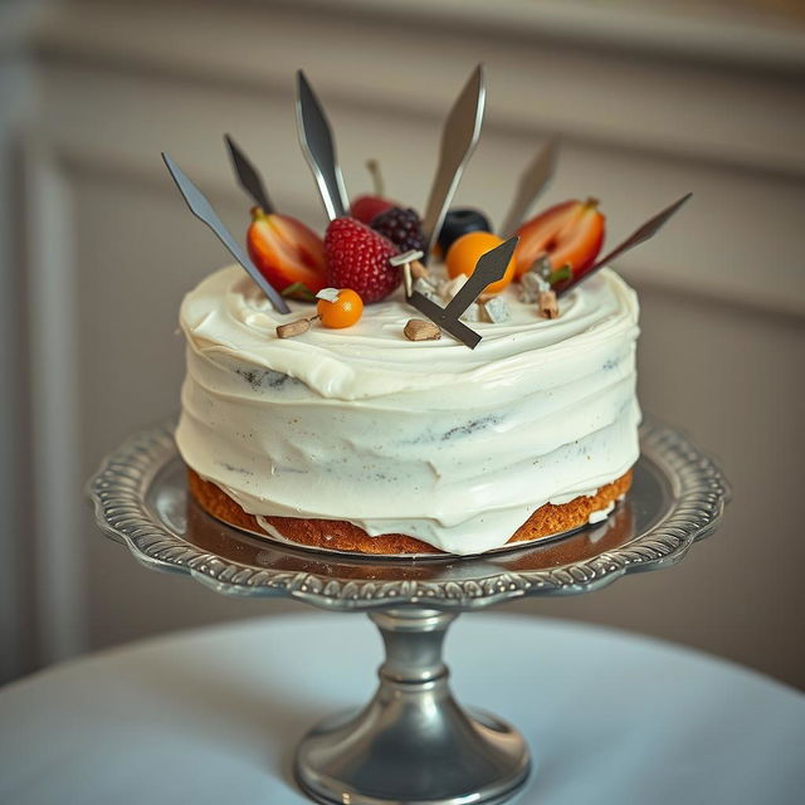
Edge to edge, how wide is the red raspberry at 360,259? 2.7 centimeters.
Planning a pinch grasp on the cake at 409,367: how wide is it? 17.7 centimeters.
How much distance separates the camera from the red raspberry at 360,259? 76.7 centimeters.
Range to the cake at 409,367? 72.4 centimeters.
